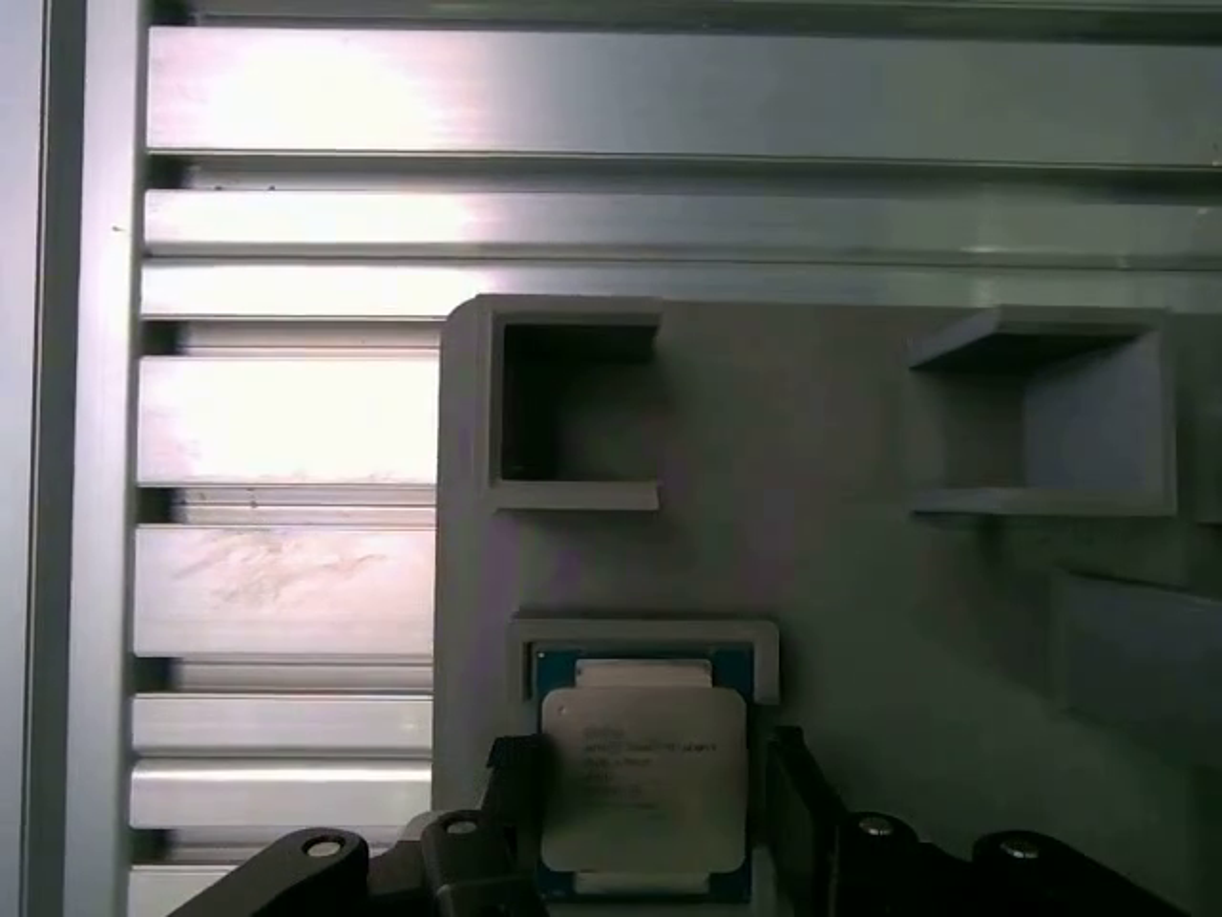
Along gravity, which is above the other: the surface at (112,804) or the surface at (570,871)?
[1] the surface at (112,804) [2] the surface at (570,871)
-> 2
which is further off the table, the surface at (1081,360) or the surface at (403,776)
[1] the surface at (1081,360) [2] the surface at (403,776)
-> 1
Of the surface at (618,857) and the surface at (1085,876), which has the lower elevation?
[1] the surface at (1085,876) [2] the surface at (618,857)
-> 2
